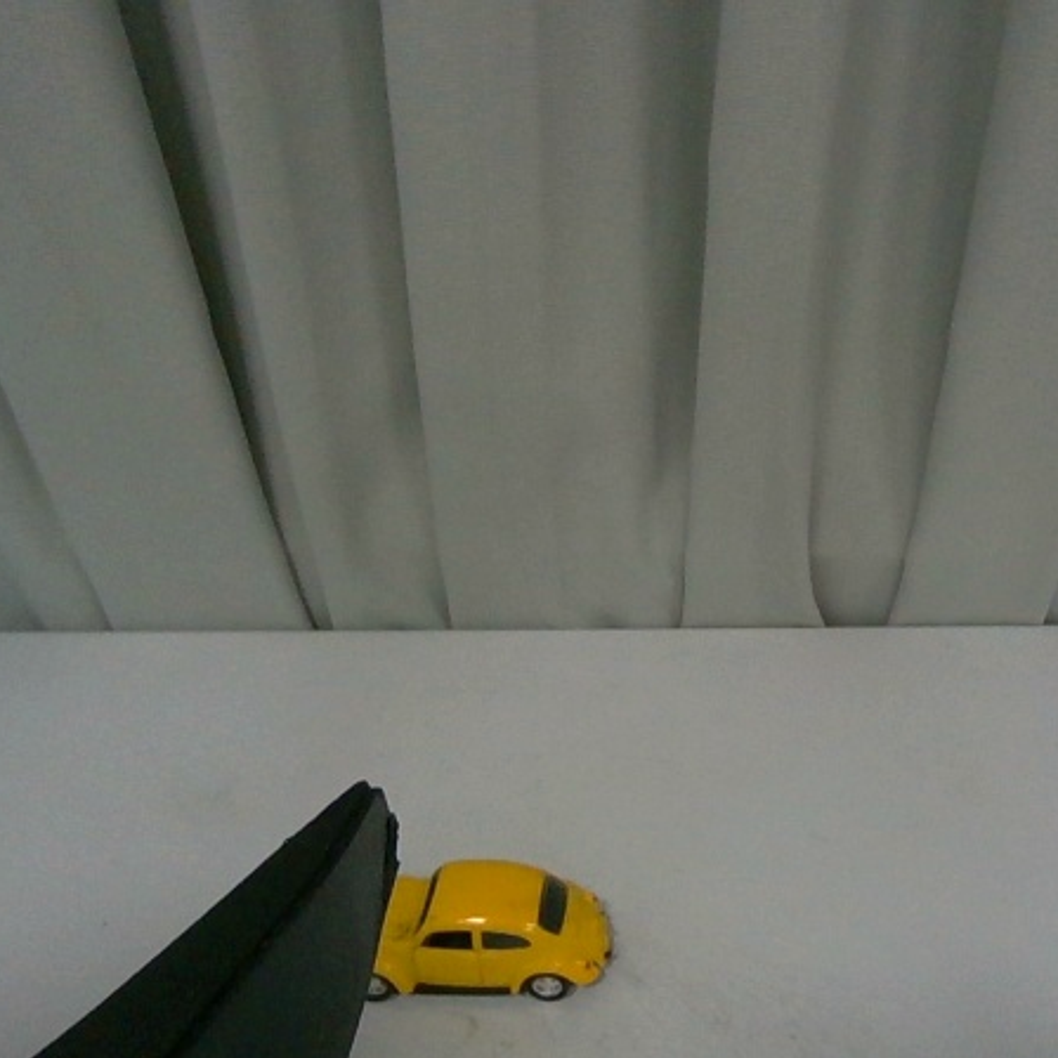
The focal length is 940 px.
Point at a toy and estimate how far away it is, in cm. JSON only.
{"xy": [490, 929], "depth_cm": 35.8}
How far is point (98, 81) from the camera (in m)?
0.402
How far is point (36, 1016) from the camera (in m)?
0.371
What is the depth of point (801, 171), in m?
0.406
